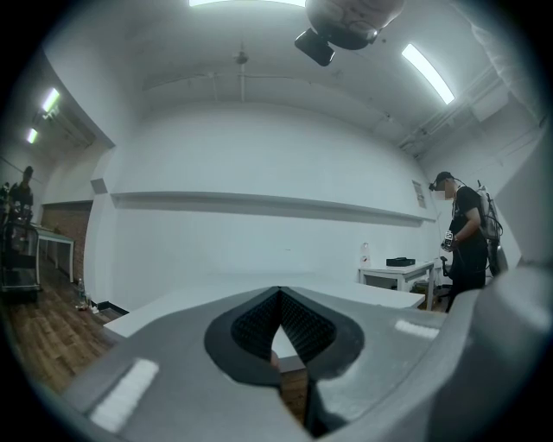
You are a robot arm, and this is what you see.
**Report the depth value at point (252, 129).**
130 cm

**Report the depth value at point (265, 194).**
115 cm

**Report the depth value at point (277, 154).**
126 cm

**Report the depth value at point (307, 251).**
122 cm

